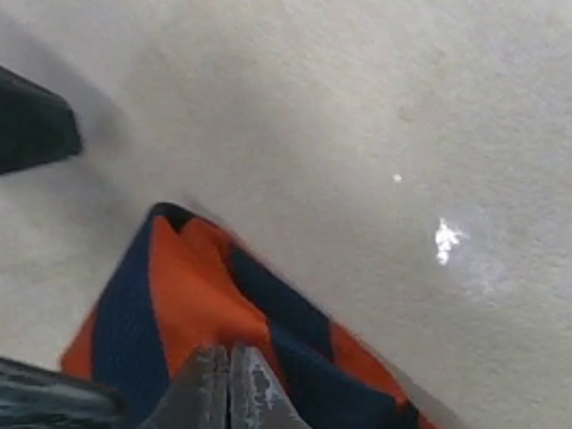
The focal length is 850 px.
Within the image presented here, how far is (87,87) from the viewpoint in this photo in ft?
0.693

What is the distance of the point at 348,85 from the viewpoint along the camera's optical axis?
0.178 meters

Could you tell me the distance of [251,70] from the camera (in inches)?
7.42

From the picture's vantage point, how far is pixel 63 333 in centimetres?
22.0

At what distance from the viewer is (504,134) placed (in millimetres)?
163

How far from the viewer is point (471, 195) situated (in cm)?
16.6

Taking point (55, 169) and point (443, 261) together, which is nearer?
point (443, 261)

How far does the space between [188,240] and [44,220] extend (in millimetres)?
56

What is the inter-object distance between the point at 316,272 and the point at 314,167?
23mm

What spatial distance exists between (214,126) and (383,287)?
53mm

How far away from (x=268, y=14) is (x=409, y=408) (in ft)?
0.290

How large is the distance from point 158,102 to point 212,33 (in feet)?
0.070

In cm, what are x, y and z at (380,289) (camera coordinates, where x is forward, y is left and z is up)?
(17.6, -1.9, -1.6)

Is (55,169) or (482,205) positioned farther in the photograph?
(55,169)

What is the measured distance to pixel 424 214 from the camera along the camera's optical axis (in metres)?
0.171

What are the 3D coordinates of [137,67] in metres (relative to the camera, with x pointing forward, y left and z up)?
(0.204, 0.036, 0.035)

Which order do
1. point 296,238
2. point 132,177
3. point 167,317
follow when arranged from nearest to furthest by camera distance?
point 167,317 → point 296,238 → point 132,177

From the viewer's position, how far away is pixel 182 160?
19.8 cm

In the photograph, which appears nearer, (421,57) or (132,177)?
(421,57)

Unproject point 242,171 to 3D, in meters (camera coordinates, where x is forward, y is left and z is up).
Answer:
(0.191, 0.010, 0.010)

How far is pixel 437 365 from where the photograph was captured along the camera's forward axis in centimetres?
17.1

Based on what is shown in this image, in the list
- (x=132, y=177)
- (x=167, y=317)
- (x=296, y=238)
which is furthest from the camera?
(x=132, y=177)
